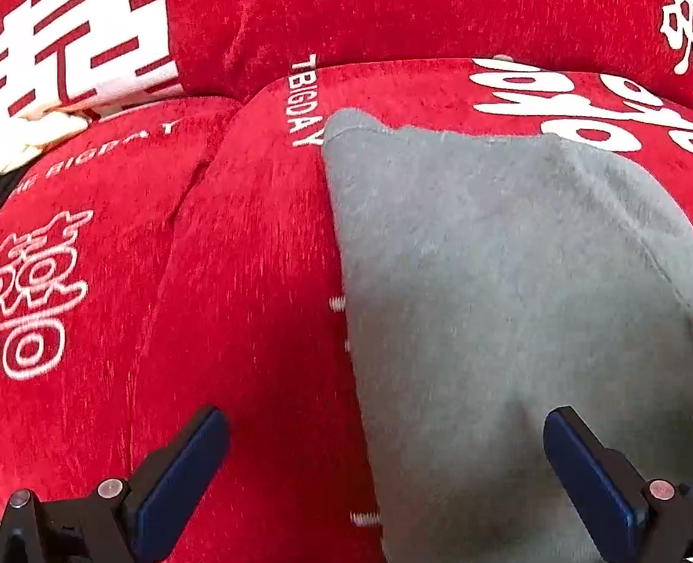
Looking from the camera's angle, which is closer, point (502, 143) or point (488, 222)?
point (488, 222)

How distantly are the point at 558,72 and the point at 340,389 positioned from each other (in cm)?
47.7

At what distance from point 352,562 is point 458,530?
0.071m

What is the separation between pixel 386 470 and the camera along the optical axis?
125 millimetres

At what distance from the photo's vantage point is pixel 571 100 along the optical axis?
332 mm

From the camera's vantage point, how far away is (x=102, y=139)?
38.9cm

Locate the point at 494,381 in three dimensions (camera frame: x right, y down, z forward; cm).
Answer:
(5.3, 3.6, 12.6)

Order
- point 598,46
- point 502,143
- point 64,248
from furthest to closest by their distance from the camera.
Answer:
point 598,46 → point 64,248 → point 502,143

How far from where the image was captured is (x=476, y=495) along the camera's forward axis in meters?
0.110

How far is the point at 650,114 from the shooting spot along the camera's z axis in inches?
12.85

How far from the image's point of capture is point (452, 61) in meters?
0.394

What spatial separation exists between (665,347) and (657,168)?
23.4 cm

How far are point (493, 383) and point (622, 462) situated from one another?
2.43 inches

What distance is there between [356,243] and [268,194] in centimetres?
12.5

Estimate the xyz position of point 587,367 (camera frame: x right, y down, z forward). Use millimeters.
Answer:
(96, 34, 124)

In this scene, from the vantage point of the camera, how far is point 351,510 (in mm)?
154

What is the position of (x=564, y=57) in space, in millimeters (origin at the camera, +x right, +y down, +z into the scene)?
(278, -304, 370)

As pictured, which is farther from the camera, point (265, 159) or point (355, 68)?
point (355, 68)

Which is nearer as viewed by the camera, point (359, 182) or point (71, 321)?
point (359, 182)

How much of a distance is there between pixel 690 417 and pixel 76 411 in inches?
13.71

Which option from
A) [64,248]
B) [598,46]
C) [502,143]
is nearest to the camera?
[502,143]

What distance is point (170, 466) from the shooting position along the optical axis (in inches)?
3.02

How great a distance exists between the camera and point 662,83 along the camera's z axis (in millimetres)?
359
